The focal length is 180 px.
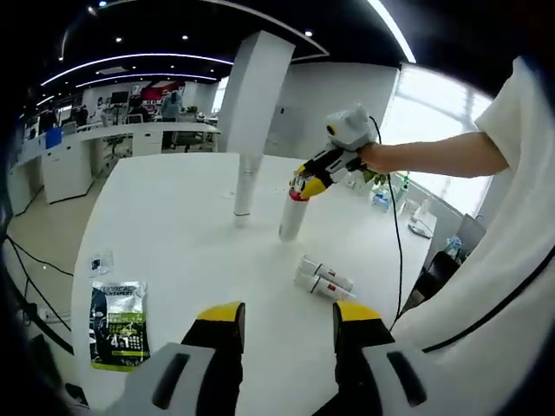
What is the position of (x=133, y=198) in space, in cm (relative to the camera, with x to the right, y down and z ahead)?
(-45.6, -6.2, 40.4)

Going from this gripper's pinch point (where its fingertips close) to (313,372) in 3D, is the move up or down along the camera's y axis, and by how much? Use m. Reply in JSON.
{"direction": "down", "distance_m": 0.164}

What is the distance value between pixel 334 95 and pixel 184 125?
242.8 centimetres

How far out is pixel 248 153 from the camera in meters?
0.374

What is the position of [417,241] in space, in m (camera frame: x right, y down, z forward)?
(0.618, 0.102, 0.696)

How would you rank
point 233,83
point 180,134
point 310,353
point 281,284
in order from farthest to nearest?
point 180,134
point 233,83
point 281,284
point 310,353

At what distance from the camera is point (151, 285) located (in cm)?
23.1

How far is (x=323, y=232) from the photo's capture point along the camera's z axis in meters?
0.536

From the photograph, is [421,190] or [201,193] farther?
[421,190]

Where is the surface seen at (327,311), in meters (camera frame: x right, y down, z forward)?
(0.075, 0.165, 0.295)

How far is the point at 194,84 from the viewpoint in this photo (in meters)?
4.273

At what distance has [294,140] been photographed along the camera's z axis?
3178 mm

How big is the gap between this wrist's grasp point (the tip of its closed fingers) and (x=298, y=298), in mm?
206

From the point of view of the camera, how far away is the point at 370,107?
2100 mm

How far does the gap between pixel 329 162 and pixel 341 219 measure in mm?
338

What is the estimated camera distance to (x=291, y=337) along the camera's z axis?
0.776ft

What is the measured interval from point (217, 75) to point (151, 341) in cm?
690.9

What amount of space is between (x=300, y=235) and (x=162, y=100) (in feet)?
15.300

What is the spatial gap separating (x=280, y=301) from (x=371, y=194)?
43.24 inches

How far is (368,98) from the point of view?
2.084 m

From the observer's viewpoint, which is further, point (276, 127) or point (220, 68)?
point (220, 68)

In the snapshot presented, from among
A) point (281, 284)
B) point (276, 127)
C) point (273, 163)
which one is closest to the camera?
point (281, 284)

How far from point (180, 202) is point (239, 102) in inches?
94.58

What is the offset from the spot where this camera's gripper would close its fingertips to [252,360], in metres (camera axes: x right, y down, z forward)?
(-0.042, 0.138, 0.066)

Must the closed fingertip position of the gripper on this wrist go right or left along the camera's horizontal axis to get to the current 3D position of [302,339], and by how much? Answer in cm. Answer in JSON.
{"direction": "right", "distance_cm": 2.8}

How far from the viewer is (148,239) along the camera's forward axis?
31.0cm

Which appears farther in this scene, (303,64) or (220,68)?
(220,68)
